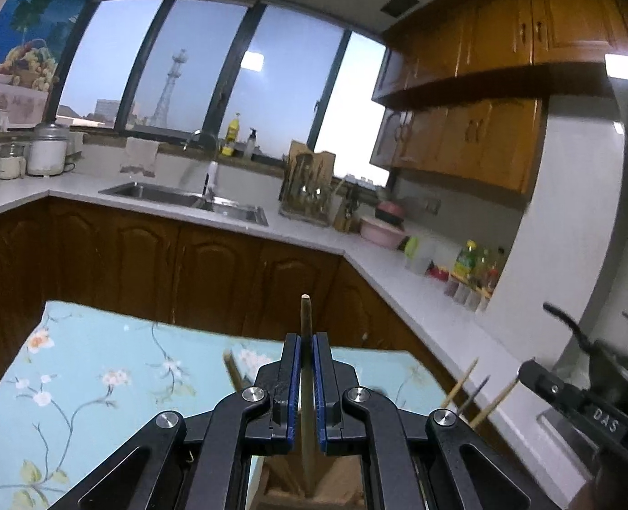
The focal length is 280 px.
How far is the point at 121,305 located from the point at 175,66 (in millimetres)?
1382

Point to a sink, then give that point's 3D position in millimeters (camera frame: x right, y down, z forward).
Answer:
(190, 198), at (-645, -304, 1351)

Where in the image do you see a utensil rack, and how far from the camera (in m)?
(307, 189), 1.486 m

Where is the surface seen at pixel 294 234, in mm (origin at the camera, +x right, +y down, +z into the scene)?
(-86, -92, 1224)

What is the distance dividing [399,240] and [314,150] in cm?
71.6

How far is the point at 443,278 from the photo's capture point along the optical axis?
1.216 metres

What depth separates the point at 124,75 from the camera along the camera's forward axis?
1183 mm

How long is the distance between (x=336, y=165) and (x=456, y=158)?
2.548ft

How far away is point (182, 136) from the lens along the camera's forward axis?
4.513ft

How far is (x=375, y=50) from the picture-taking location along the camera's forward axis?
58.65 inches

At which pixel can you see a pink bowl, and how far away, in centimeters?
[381,230], 154.6 centimeters

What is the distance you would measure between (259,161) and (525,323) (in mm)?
1460

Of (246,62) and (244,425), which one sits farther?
(246,62)

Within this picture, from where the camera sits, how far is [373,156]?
166.6 cm

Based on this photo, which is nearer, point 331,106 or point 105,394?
point 105,394

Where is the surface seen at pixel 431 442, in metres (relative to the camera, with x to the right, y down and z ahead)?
(0.033, 0.051, 0.060)

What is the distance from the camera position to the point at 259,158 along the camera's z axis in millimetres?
1499

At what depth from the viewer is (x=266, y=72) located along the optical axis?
53.98 inches

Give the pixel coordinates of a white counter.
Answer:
[316, 225]

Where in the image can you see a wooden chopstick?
(304, 317)

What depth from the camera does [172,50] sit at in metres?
1.213

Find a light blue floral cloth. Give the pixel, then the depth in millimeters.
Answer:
(89,380), 260 millimeters

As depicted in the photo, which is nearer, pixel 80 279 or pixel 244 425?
pixel 244 425
